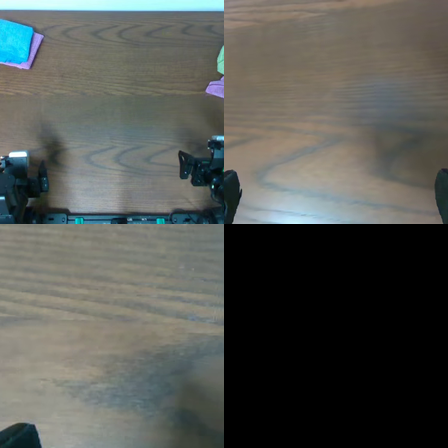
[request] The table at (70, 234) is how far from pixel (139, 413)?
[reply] Around 12.0 cm.
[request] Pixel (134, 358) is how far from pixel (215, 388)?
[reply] Around 4.5 cm.
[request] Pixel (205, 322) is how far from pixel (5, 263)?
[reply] Around 12.8 cm.
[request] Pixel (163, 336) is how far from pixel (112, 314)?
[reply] Around 3.2 cm.
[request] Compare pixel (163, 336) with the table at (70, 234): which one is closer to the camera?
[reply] Pixel (163, 336).
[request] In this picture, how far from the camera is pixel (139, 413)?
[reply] Around 20.0 cm.
